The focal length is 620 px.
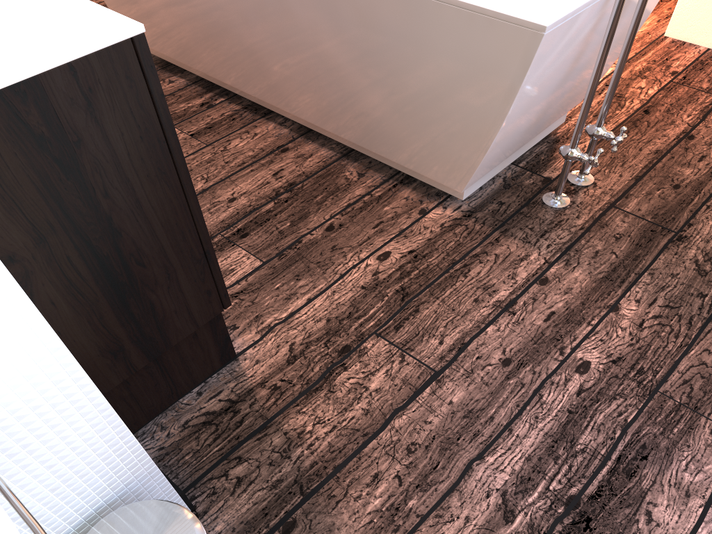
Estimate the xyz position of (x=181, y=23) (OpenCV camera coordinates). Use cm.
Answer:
(-65, -100, 229)

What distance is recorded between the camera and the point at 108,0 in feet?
8.39

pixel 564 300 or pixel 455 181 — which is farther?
pixel 455 181

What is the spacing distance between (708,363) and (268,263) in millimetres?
1200

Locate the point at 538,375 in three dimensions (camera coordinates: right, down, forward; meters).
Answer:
(0.45, 0.21, 1.53)

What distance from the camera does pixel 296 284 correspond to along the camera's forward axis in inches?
69.2

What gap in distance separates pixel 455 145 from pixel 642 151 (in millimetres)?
846

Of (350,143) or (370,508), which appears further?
(350,143)

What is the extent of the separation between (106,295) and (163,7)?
162cm

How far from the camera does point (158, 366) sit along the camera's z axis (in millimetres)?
1373

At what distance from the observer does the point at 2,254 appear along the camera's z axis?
0.91 m

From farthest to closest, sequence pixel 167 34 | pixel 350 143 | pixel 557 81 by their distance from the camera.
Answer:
1. pixel 167 34
2. pixel 350 143
3. pixel 557 81

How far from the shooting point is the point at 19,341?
721 millimetres

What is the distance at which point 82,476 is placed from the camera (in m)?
0.97

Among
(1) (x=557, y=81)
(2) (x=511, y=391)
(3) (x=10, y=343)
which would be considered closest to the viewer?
(3) (x=10, y=343)

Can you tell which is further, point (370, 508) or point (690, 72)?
point (690, 72)

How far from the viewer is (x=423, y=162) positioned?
6.20ft

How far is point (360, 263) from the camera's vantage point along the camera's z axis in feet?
5.94

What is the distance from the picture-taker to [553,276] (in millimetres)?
1753

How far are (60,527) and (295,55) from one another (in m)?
1.51

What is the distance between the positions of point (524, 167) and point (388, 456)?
1.18 meters

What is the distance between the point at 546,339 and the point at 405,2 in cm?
93

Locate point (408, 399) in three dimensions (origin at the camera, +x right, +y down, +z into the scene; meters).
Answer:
(0.13, 0.26, 1.49)
